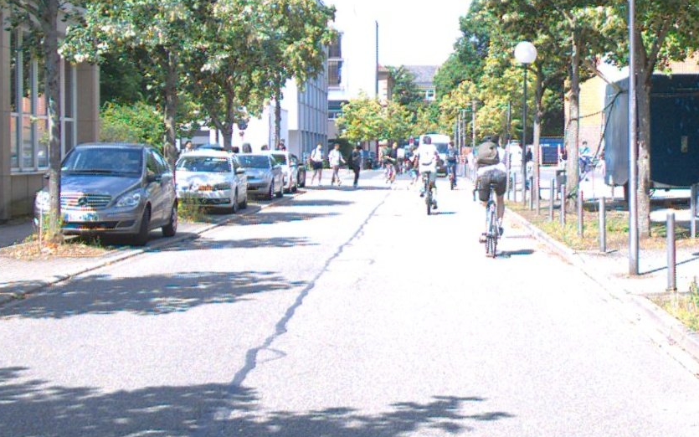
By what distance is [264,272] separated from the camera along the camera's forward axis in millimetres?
17113

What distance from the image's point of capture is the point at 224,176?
33371 mm

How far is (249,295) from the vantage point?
14.6 meters

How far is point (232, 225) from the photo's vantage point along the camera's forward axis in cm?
2919

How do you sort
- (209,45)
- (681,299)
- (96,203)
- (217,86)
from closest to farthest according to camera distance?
1. (681,299)
2. (96,203)
3. (209,45)
4. (217,86)

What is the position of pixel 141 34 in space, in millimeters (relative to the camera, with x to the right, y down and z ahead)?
(-4114, -3490, 27119)

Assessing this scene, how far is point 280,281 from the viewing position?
16.0m

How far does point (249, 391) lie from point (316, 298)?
5.14 meters

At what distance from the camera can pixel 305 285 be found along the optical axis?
1532 centimetres

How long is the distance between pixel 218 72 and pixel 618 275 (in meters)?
22.4

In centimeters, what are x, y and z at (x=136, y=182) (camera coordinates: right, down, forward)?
(-346, -57, 2235)

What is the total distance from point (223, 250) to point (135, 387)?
12493 millimetres

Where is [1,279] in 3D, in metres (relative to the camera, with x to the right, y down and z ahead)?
(-4.32, 0.71, 17.23)

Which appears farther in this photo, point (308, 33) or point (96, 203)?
point (308, 33)

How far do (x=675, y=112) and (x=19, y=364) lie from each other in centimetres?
2393

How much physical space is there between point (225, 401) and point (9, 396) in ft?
4.94

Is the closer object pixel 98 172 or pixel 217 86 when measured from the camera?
pixel 98 172

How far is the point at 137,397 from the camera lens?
861 centimetres

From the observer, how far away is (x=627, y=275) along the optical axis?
624 inches

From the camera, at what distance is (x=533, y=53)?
32947mm

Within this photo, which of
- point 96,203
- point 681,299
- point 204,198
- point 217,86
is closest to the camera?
point 681,299

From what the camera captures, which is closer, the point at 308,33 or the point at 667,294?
the point at 667,294

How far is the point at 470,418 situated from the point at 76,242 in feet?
47.5
